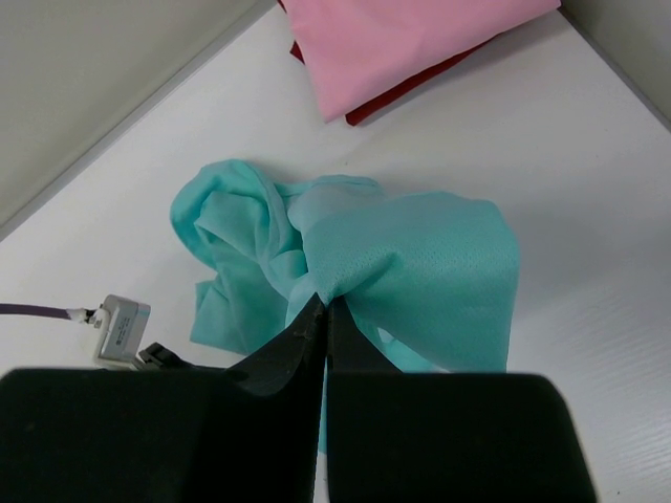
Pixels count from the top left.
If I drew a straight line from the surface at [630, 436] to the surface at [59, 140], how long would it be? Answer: ~72.9 centimetres
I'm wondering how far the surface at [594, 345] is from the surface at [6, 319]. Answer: The distance is about 74.7 centimetres.
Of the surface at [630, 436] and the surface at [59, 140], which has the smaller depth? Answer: The surface at [630, 436] is in front.
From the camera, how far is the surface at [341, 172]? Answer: 43.8 centimetres from the camera.
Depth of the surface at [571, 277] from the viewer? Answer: Maybe 34.7 centimetres.
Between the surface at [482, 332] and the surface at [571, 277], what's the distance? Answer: My estimate is 23.7 centimetres.
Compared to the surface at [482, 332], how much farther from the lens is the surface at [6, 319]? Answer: I'd say 43.9 centimetres.
